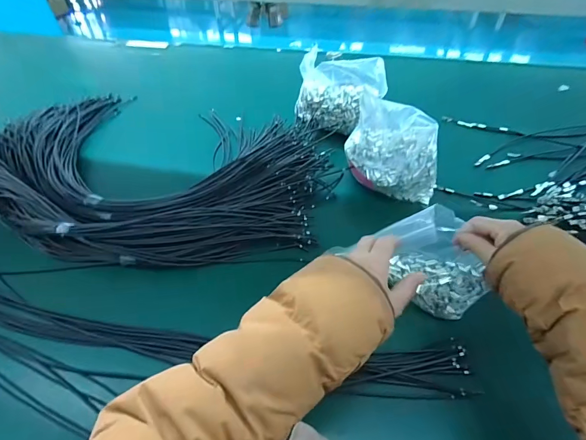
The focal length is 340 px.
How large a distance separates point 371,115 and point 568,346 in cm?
41.9

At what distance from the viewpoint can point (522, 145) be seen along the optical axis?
74.8cm

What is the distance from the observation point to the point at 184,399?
263 mm

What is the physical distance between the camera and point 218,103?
3.183 feet

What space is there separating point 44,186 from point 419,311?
71.5cm

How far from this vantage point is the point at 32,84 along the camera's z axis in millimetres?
1272

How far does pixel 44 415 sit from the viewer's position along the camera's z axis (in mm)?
452

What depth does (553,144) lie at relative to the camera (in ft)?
2.46

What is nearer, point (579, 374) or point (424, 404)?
point (579, 374)

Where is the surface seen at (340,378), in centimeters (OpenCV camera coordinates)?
(4.3, 14.3, 31.0)

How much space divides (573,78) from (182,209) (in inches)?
40.42

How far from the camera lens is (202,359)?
0.30 metres

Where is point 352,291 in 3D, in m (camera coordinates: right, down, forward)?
(0.054, 0.065, 0.310)

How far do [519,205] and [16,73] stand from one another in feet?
5.32

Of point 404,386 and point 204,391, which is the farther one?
point 404,386

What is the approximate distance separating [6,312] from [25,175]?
0.30 meters

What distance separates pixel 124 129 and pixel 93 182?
0.18 meters

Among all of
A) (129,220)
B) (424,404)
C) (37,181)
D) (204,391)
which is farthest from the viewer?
(37,181)

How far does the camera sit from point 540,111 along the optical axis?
3.121ft

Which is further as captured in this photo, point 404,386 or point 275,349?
point 404,386

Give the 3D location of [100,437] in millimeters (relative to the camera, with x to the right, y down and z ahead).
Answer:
(-143, 162, 255)

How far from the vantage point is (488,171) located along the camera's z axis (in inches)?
28.70

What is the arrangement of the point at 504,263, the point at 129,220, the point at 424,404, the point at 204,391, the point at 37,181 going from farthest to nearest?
the point at 37,181 > the point at 129,220 > the point at 424,404 > the point at 504,263 > the point at 204,391
